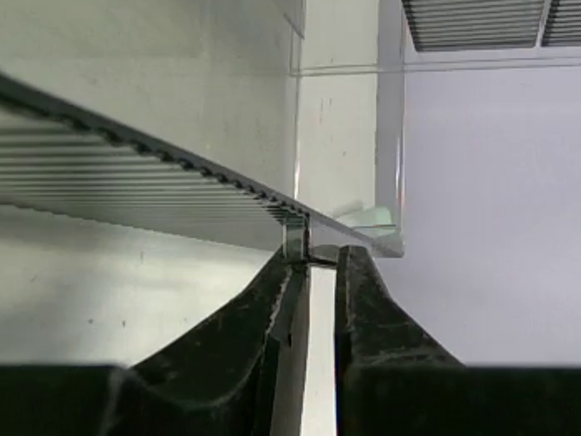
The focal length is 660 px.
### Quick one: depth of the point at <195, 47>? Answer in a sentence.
The camera is separated from the point at <195, 47> by 7.9 inches.

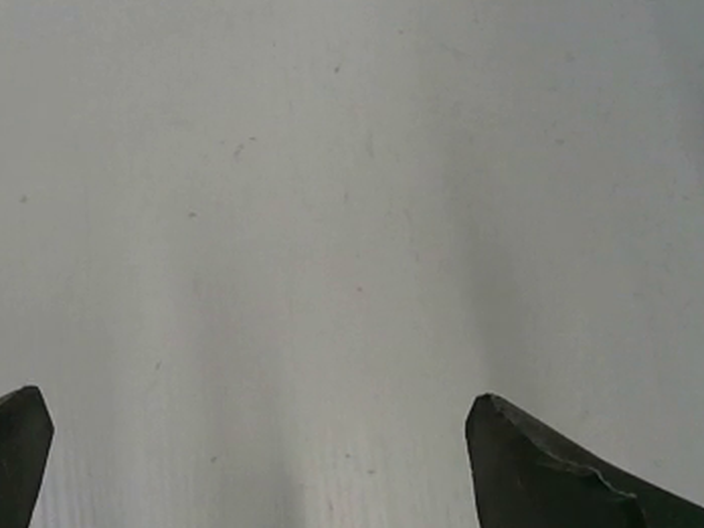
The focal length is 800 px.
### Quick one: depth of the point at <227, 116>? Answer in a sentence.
The camera is separated from the point at <227, 116> by 12.9 inches.

